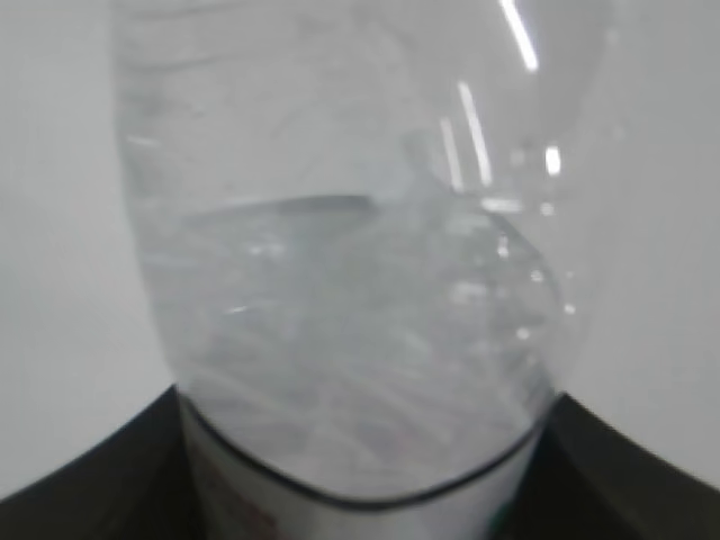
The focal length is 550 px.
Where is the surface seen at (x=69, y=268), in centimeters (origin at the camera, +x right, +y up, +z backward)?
(-17.3, -1.1, -32.8)

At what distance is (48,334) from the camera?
1.057 feet

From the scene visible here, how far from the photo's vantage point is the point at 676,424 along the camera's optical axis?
0.311 m

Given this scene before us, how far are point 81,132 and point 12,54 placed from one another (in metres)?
0.068

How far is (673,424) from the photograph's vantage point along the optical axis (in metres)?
0.312

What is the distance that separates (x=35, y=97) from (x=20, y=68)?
0.87 inches

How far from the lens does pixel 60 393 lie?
0.318 metres

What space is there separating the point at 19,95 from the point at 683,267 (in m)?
0.412

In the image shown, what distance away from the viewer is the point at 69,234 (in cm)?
33.1

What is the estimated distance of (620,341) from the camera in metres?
0.324

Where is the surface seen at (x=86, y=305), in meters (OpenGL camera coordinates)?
(-0.161, -0.032, -0.325)

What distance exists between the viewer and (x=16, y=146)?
1.112 feet

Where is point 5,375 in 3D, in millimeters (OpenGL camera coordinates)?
(-204, -71, -317)

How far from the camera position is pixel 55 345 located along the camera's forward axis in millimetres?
321

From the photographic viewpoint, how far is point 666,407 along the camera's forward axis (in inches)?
12.37
